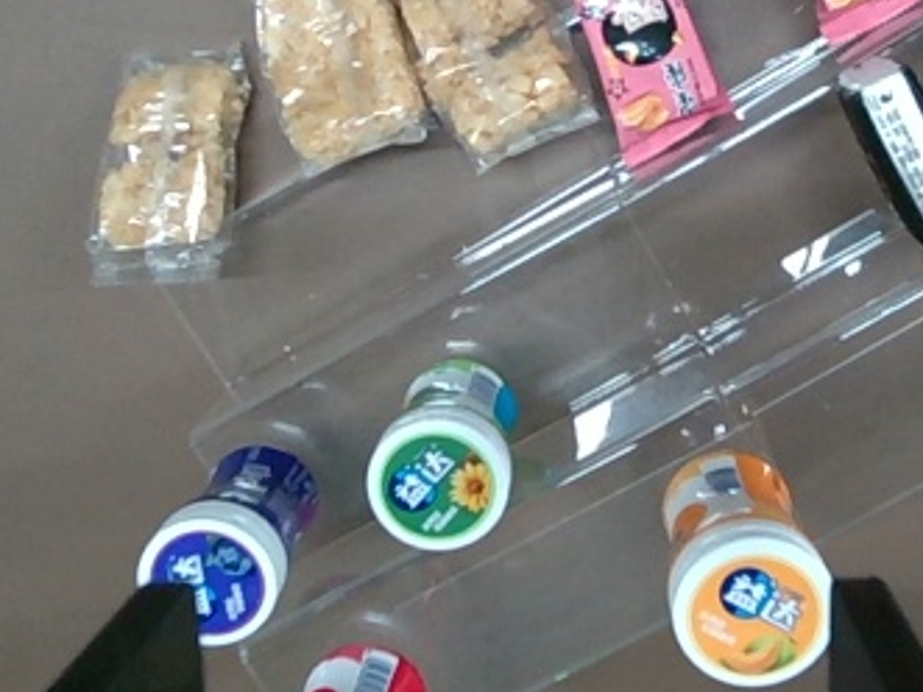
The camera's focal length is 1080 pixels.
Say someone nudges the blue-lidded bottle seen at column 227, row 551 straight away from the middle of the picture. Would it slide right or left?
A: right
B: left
B
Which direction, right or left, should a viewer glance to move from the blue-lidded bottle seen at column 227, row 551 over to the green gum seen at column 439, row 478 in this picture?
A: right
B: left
A
